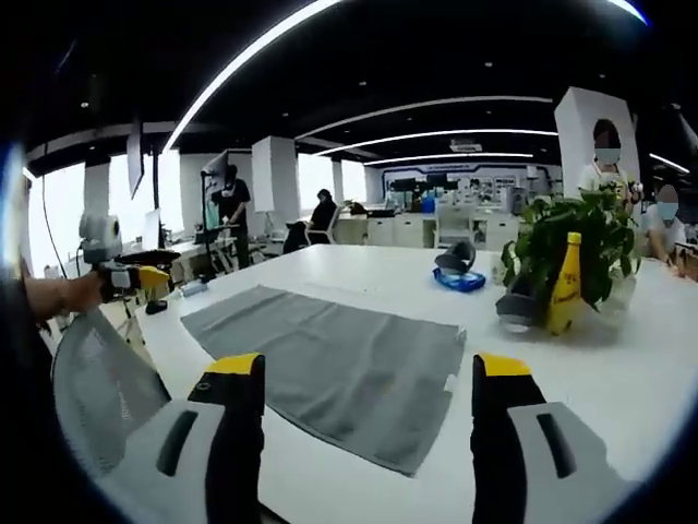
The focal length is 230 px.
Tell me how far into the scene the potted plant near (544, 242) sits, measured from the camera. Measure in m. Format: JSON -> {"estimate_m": 0.37}
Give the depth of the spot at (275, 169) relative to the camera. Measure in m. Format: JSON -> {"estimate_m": 4.28}
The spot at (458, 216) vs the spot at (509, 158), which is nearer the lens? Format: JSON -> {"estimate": "spot at (458, 216)"}
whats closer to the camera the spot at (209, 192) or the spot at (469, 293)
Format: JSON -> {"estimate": "spot at (469, 293)"}
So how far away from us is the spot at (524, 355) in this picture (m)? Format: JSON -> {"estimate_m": 0.31}
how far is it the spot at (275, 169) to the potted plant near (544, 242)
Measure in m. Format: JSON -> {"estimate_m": 4.78}
